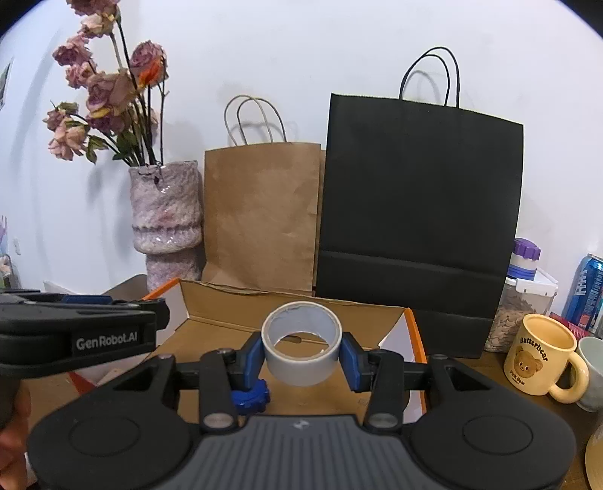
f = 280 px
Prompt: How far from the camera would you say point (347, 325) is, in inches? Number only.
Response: 14.2

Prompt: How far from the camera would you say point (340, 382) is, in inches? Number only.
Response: 12.1

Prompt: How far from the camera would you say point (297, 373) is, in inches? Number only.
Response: 4.9

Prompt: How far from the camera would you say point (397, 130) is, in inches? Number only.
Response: 11.3

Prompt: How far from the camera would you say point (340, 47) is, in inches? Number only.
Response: 13.5

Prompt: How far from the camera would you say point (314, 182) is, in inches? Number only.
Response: 15.2

